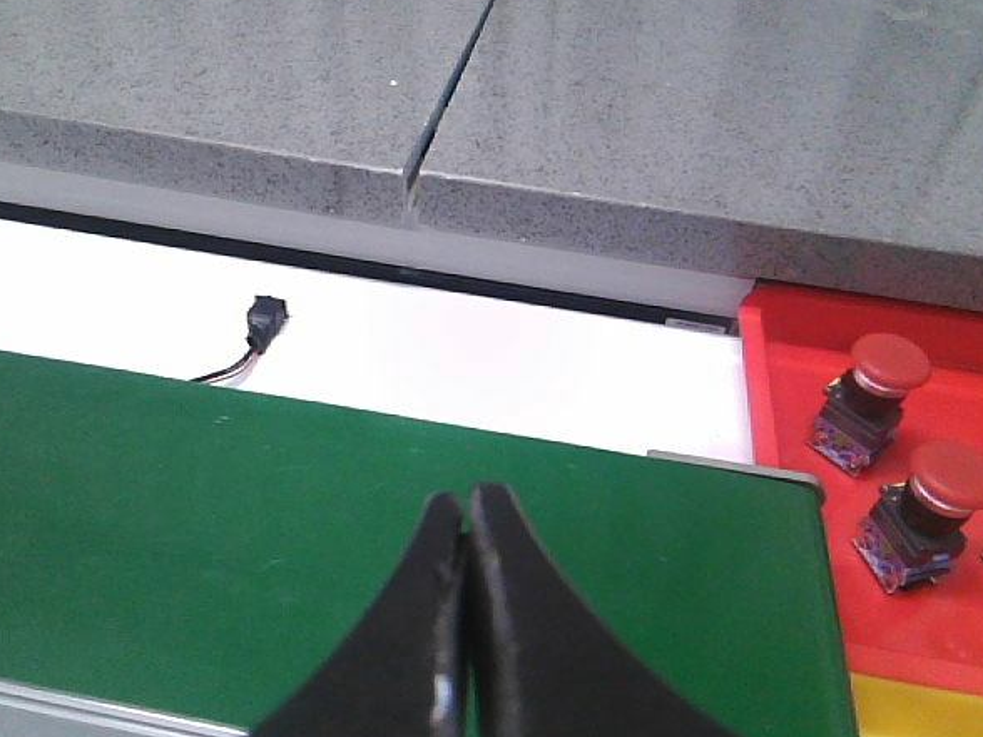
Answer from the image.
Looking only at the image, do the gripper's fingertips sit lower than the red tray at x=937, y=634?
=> no
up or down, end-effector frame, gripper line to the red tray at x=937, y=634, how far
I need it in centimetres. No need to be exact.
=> down: 20cm
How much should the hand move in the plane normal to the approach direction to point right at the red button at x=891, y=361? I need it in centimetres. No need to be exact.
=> right: 21cm, then down: 9cm
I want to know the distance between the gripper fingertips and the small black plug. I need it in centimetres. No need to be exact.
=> 42cm
